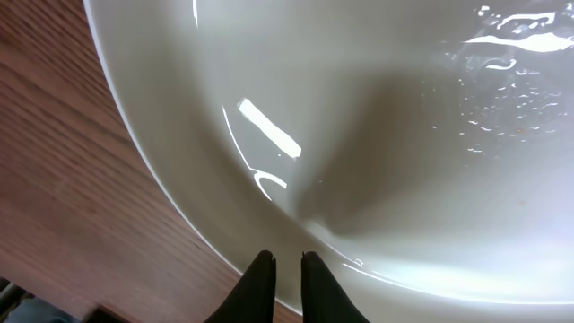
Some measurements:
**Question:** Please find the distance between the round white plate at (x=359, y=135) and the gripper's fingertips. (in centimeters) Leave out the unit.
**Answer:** 4.8

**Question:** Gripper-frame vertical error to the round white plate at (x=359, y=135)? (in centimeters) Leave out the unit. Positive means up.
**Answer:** 4.1

